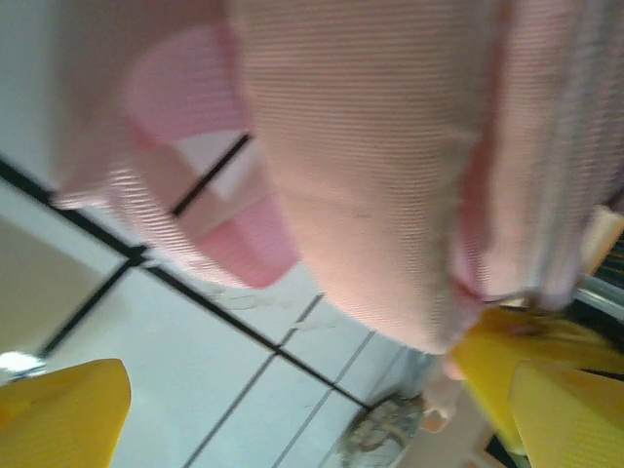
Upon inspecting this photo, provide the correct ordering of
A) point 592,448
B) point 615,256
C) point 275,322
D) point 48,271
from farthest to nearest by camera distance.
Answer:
point 615,256 → point 275,322 → point 48,271 → point 592,448

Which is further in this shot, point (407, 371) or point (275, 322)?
point (407, 371)

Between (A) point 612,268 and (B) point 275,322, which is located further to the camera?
(A) point 612,268

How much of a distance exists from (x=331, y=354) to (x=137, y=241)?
162 mm

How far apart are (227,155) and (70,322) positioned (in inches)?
2.37

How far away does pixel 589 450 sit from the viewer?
0.069 m

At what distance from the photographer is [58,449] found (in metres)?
0.068

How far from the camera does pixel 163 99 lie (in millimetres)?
90

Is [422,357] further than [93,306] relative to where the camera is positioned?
Yes

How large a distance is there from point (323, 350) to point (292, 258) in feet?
0.295

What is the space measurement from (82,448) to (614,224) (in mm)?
828

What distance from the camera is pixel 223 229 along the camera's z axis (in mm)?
122

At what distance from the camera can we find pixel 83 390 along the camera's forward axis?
0.075 meters

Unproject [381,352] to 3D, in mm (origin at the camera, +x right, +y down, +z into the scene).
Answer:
(58, 95, 314)

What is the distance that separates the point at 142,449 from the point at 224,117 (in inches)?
4.92

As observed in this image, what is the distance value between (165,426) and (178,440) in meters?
0.015

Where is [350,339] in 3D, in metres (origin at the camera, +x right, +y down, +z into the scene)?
(0.026, 0.067, 0.249)

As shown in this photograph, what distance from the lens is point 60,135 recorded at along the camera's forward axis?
7.7 cm

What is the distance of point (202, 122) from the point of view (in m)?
0.099

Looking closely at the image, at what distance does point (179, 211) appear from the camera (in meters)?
0.107

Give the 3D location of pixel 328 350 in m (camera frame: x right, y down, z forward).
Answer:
(0.011, 0.068, 0.230)

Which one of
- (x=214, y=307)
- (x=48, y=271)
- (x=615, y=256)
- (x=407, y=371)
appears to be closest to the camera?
(x=48, y=271)

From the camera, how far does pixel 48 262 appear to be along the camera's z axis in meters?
0.087
